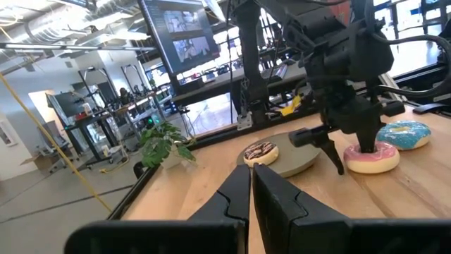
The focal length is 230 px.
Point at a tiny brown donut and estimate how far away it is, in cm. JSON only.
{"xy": [262, 152], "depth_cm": 52.3}
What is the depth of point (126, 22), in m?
4.367
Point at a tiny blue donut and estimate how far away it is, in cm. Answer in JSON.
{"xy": [406, 134], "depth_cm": 40.0}
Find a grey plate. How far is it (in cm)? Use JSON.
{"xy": [297, 158], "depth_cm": 48.6}
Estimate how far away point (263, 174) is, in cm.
9.1
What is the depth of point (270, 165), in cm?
50.0
